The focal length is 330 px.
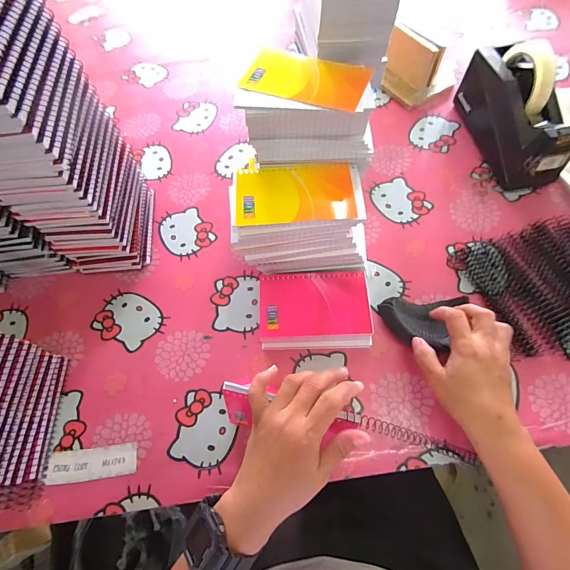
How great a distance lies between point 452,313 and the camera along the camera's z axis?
352 mm

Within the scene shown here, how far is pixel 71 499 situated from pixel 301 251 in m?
0.372

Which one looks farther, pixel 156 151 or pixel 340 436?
pixel 156 151

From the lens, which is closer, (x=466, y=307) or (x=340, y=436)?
(x=340, y=436)

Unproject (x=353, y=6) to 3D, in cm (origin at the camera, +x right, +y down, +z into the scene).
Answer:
(7.0, -28.4, 34.1)

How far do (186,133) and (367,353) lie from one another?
473 mm

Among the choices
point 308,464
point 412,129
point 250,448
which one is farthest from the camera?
point 412,129

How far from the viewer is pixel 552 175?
47.5cm

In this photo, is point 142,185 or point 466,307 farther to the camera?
point 142,185

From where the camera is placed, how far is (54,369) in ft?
1.255

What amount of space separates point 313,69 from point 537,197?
37.1cm

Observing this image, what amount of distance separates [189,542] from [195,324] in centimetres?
22.8

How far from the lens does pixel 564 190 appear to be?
0.482 m

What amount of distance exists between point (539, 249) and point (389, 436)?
315mm

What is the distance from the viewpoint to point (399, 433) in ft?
1.200

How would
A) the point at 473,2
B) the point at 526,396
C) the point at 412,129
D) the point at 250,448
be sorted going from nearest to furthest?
the point at 250,448
the point at 526,396
the point at 412,129
the point at 473,2

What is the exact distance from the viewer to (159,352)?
1.358ft

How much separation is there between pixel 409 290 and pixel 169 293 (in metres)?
0.318

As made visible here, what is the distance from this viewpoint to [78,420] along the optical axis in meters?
0.383

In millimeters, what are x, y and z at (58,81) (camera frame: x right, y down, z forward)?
(-211, -190, 309)

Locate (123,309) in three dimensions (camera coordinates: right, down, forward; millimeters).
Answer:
(-215, 33, 440)

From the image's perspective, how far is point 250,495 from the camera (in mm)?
271

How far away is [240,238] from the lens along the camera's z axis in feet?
1.193
